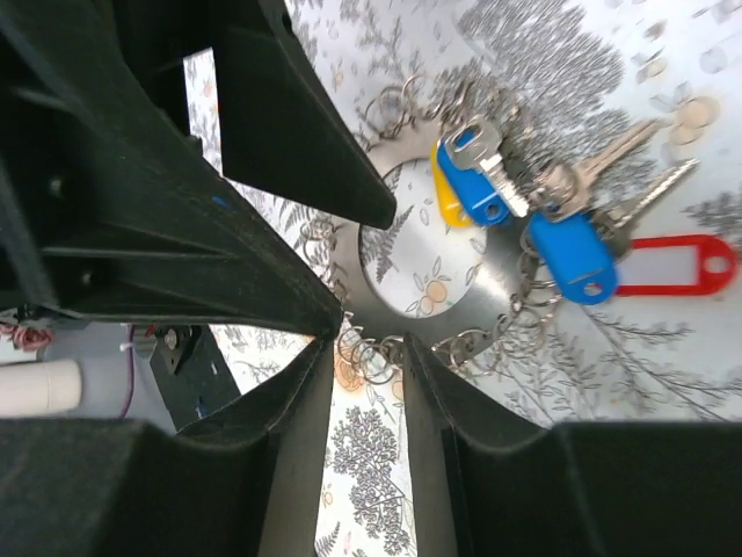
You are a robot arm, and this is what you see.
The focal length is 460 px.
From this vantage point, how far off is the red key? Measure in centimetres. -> 16.0 cm
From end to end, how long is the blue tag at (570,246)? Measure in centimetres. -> 3.6 cm
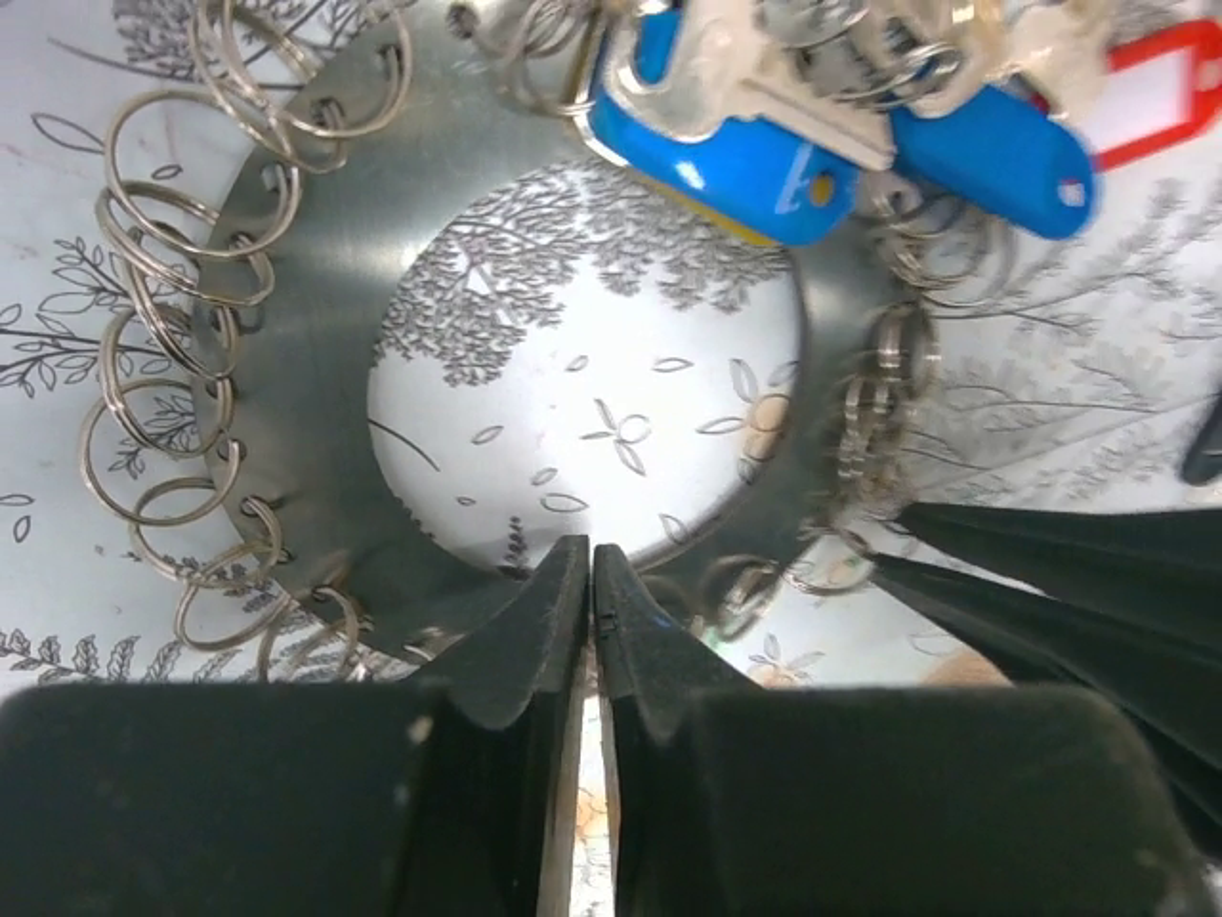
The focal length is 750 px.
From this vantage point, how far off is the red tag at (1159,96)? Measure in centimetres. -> 15.2 cm
